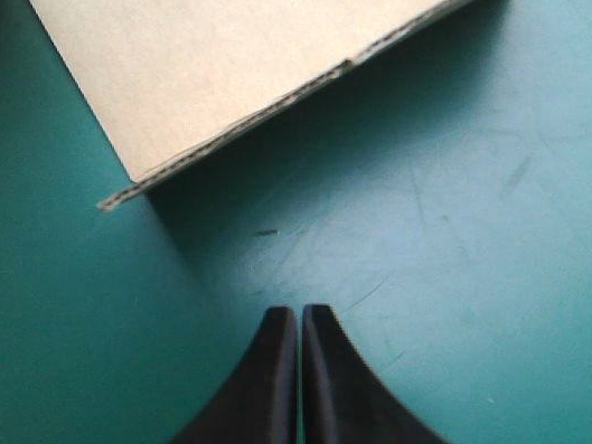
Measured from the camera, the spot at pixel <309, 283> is 18.7 cm away.
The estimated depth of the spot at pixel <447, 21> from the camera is 20.1 cm.
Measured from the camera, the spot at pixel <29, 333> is 17.8 cm away.
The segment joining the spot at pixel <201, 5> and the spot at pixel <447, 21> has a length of 8.9 cm.
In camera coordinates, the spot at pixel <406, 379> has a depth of 18.7 cm.
